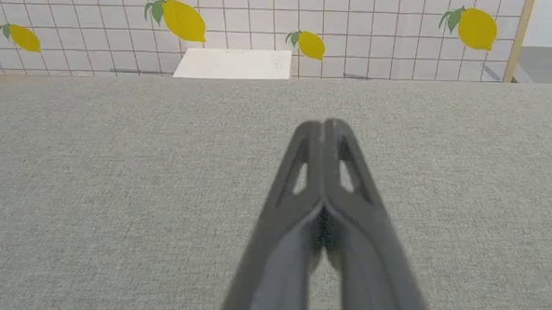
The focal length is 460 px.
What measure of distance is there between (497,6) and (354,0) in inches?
11.05

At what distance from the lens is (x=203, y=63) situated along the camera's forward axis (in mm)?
902

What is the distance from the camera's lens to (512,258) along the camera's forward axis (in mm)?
256

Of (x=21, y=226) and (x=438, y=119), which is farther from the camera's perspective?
(x=438, y=119)

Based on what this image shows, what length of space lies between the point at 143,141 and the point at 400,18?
66.6 centimetres

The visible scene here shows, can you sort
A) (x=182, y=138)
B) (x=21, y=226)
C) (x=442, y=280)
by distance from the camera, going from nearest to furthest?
(x=442, y=280)
(x=21, y=226)
(x=182, y=138)

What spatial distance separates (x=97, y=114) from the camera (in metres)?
0.396

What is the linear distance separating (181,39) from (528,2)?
0.696 m

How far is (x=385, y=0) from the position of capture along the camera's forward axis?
0.844 m

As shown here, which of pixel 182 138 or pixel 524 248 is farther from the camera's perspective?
pixel 182 138

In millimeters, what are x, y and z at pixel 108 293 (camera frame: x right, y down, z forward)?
(-87, 72, 251)

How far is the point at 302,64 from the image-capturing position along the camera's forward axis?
37.36 inches

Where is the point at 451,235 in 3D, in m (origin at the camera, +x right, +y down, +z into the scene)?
(0.103, 0.048, 0.270)

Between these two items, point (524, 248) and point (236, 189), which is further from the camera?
point (236, 189)

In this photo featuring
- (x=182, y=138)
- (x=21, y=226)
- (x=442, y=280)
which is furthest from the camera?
(x=182, y=138)

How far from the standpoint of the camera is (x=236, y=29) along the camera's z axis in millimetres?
909

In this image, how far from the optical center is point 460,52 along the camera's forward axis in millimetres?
901

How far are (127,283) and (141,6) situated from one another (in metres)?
0.757

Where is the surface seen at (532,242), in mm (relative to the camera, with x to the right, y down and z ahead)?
(150, 51, 263)

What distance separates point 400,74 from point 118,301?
0.816 meters

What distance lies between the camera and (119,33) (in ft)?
3.071

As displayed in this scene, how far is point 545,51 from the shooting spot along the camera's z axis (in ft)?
3.524

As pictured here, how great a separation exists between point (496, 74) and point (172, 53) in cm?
68.9
